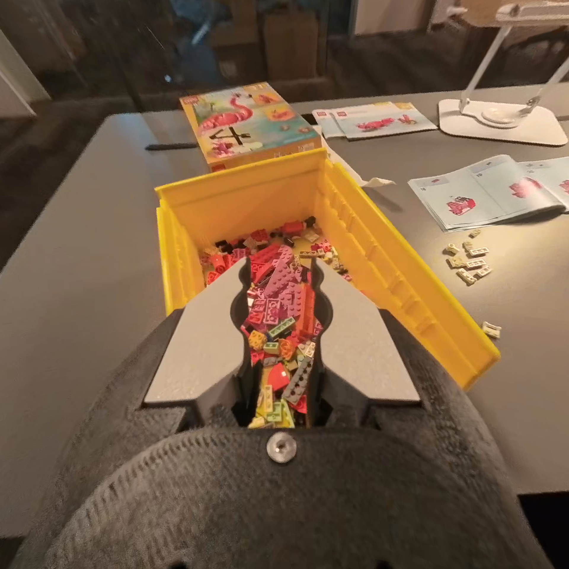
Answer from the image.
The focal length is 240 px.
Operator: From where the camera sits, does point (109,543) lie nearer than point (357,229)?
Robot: Yes.
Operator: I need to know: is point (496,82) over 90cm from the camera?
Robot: Yes.
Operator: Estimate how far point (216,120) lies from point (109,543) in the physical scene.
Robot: 51.9cm.
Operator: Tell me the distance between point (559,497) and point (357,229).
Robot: 35.3cm.
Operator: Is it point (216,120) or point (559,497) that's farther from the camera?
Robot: Point (216,120).
